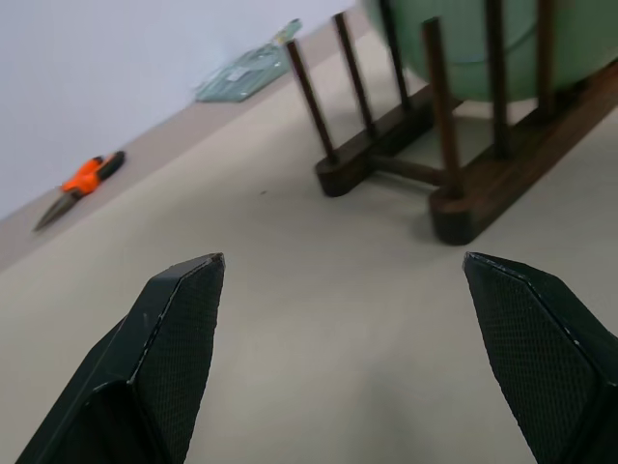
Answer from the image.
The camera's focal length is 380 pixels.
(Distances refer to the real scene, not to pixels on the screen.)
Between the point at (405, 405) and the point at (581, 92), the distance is 20.6 cm.
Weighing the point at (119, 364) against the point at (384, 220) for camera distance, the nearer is the point at (119, 364).
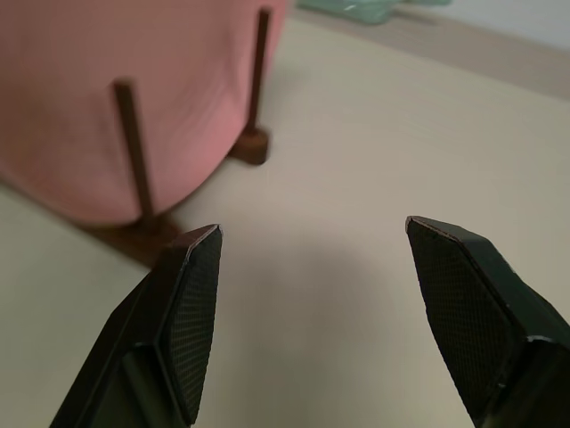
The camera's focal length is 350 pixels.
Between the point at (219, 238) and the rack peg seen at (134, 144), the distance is 5.5 cm.
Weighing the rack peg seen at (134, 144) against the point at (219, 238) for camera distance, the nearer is the point at (219, 238).
